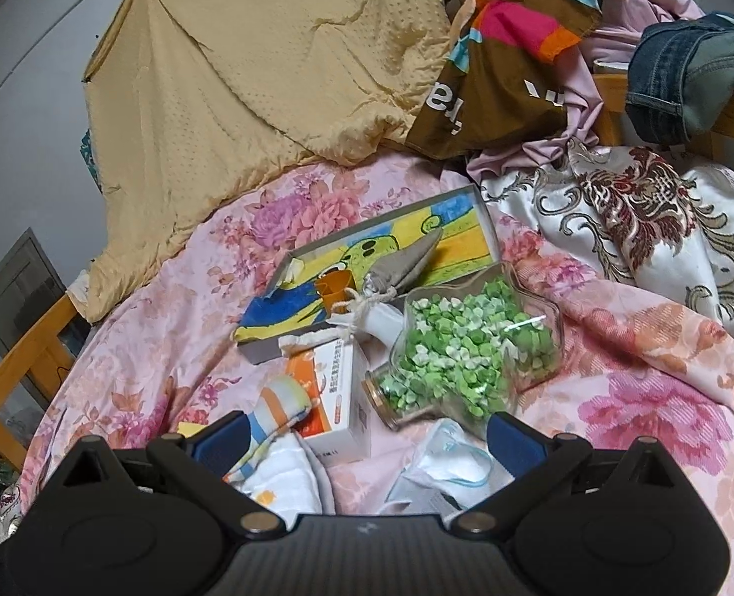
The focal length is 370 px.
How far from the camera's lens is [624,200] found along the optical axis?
280mm

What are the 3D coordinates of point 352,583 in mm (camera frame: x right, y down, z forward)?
(-2, 39, 40)

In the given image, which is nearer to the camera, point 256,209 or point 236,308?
point 236,308

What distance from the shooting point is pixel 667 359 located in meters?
0.190

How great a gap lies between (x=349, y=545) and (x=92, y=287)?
0.962 m

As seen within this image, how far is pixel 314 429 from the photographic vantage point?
0.927 feet

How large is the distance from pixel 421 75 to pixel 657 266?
0.613 metres

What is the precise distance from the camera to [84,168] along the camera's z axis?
1.086 metres

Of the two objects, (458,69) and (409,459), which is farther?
(458,69)

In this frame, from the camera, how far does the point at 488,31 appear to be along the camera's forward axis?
44.9 centimetres

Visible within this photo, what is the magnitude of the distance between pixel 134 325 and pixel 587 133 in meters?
0.783

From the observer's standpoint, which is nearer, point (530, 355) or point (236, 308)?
point (530, 355)

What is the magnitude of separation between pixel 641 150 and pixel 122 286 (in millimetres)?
986

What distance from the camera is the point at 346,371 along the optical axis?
331 millimetres

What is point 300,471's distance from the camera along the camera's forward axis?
251 millimetres

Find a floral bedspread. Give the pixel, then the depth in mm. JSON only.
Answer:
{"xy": [653, 427], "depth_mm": 173}

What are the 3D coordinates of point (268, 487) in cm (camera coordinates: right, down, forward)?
(-7.5, 14.1, 24.6)

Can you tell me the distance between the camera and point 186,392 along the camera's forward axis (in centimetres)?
44.2
